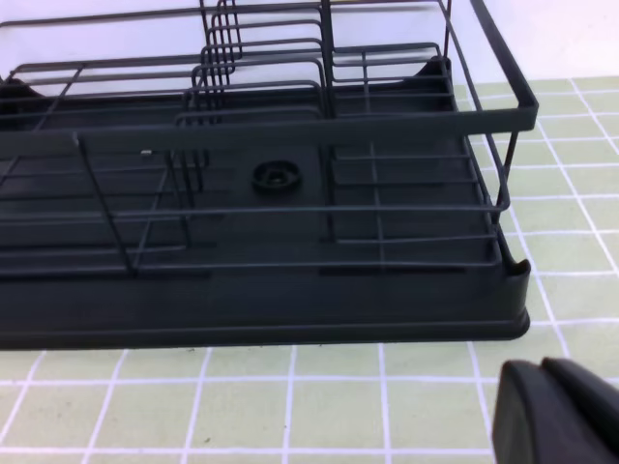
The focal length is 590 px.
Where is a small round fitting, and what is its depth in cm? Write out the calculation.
Position in the image: (277, 177)
Edge pixels: (251, 181), (299, 172)
Span in the image = √((299 − 251)² + (181 − 172)²) = 49 px
Physical span ≈ 3.7 cm
Depth = focal length × physical span / span in the image = 590 × 3.7 / 49 = 44.6 cm
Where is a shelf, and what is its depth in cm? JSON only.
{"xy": [242, 319], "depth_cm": 32.7}
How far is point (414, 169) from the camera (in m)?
0.429
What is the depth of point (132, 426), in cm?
29.0
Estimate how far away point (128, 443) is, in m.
0.284
